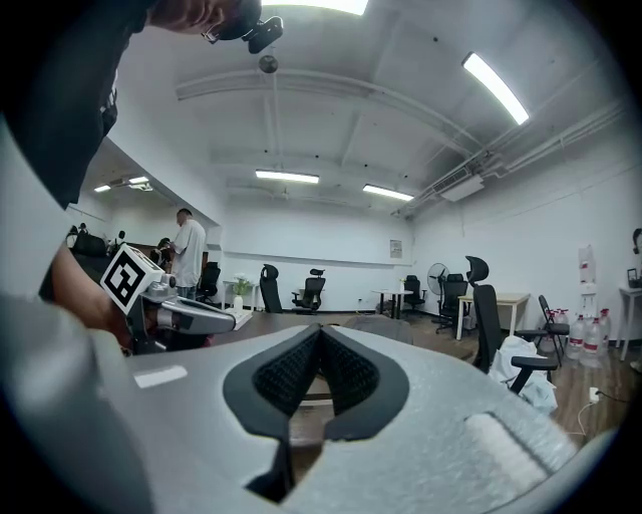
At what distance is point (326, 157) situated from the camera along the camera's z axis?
9.189ft

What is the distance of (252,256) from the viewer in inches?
146.16

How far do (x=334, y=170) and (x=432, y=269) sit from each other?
11.165 ft

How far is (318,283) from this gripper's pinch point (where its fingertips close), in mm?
3005

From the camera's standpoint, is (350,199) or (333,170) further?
(350,199)

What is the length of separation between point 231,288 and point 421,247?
5361 mm

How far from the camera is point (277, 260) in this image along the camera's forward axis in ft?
12.470

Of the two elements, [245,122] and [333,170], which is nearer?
[245,122]

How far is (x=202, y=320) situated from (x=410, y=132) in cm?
321.7

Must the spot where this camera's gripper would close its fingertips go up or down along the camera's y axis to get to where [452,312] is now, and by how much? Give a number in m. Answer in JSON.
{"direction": "down", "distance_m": 1.102}

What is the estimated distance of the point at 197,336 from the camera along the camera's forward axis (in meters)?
0.163

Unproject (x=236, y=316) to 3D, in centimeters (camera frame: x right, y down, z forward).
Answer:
(-46.9, 35.5, 73.0)

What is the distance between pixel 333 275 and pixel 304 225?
1542mm

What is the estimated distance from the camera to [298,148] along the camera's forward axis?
8.473 feet

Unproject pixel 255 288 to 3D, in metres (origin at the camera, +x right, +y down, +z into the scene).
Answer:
(-1.672, 0.919, 3.573)

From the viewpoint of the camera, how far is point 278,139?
2.331 metres

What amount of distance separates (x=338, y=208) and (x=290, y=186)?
4.728 feet

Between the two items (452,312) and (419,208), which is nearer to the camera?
(452,312)

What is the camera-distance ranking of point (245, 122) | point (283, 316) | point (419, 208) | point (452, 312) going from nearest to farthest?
point (283, 316) → point (245, 122) → point (452, 312) → point (419, 208)

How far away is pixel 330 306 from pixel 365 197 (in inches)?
122.97

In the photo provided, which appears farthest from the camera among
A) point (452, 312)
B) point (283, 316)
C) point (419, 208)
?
point (419, 208)

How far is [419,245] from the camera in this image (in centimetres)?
405.9

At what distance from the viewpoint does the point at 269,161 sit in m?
2.867

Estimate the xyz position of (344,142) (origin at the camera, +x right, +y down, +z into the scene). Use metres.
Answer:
(0.416, -2.012, 2.398)

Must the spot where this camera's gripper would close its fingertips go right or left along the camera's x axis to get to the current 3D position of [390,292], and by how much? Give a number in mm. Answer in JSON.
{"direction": "right", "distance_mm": 1481}

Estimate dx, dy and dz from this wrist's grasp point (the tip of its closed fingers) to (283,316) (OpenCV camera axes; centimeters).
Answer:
(-25.4, 38.7, 86.2)

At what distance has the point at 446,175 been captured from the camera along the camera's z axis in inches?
85.94
